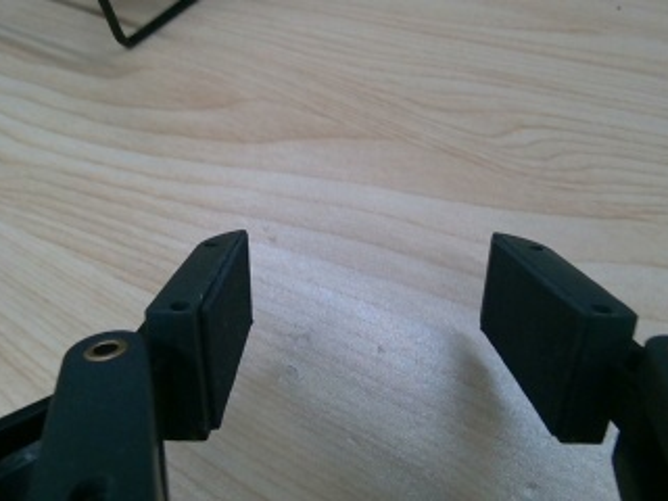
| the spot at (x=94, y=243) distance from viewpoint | 0.141 m |
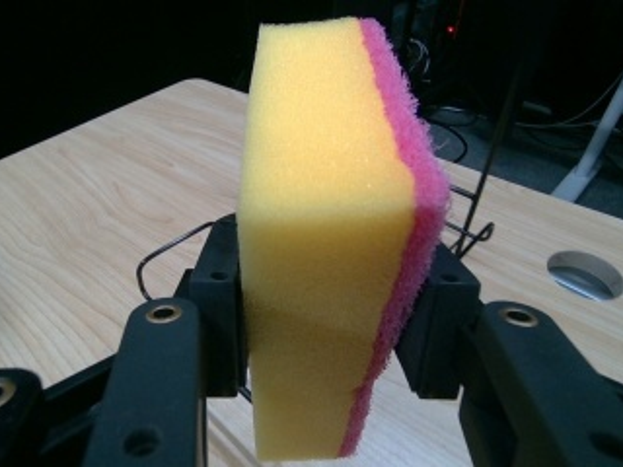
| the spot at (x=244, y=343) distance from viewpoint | 0.077 m |
